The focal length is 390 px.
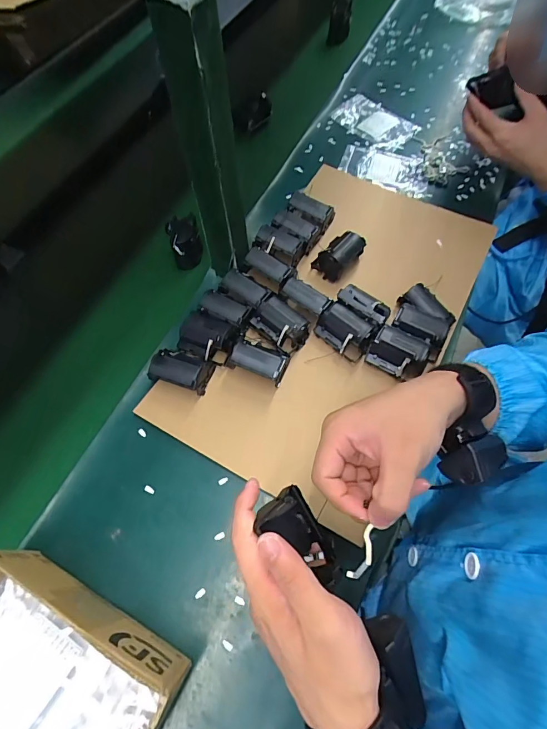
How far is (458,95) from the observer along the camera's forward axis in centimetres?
73.4

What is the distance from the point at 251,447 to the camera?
45.7cm

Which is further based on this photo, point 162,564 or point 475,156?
point 475,156

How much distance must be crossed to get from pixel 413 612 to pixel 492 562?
112mm

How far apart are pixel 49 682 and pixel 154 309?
0.476 meters

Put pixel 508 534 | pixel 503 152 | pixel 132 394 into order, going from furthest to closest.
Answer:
pixel 503 152 > pixel 132 394 > pixel 508 534

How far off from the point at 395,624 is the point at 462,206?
60.5 centimetres

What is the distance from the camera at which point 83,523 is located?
0.421 m

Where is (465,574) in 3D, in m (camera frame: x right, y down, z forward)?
(0.160, 0.175, 0.324)

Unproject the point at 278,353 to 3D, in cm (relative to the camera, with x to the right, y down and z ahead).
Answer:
(0.6, -1.4, 49.2)

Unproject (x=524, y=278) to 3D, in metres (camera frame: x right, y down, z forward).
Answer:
(0.447, -0.153, 0.693)

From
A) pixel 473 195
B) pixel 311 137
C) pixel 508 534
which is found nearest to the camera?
pixel 508 534

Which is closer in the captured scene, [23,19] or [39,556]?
[39,556]

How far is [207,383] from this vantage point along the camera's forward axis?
1.603 feet

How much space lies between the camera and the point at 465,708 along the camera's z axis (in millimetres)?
239

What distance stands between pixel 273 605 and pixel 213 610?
6.91 inches

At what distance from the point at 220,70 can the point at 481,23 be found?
814 millimetres

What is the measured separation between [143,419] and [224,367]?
0.383 ft

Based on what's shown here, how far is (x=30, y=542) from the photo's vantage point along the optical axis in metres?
0.409

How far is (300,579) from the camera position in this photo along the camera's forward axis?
0.240m

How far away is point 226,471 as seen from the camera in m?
0.445

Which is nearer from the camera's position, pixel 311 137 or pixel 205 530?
pixel 205 530

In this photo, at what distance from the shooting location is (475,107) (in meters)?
0.571
